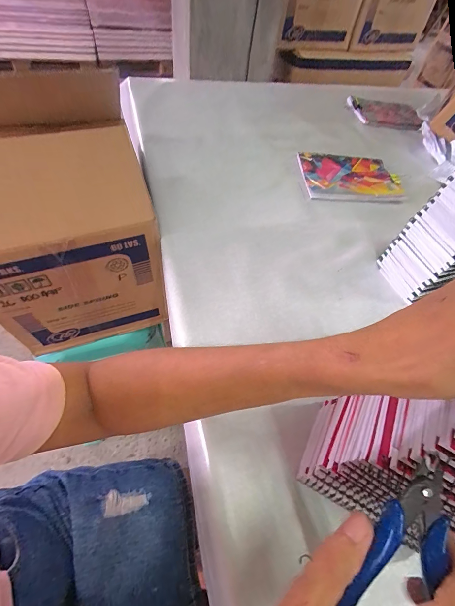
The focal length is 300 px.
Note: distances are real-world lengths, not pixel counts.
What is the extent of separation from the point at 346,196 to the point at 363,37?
69.4cm

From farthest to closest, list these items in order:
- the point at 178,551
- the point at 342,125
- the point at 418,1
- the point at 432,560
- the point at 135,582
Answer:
1. the point at 418,1
2. the point at 342,125
3. the point at 178,551
4. the point at 135,582
5. the point at 432,560

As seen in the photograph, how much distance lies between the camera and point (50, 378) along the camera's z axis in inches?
9.02

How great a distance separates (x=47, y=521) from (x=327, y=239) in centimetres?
55.8

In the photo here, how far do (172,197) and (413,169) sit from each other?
549mm

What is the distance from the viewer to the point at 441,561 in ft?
0.519

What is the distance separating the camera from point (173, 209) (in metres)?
0.527

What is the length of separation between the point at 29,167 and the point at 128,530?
0.496m

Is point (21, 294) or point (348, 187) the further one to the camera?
point (348, 187)

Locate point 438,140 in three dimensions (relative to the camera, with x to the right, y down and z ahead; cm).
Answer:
(45.6, -35.2, 65.2)

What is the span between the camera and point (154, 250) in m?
0.487

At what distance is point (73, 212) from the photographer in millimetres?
443

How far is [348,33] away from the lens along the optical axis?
89.0cm

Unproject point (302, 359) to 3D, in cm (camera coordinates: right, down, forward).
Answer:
(4.0, 3.0, 15.9)

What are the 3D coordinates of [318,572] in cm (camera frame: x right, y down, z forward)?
(5.1, 15.0, 16.8)

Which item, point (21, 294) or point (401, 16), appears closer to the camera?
point (21, 294)

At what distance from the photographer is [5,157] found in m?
0.381

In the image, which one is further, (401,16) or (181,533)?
(401,16)

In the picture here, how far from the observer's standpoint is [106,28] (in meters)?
1.903

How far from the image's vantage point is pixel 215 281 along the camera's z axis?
44.5cm

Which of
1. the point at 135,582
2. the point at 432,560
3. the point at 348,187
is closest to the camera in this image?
the point at 432,560

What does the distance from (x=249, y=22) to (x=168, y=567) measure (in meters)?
1.128

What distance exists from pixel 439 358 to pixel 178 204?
49.0cm
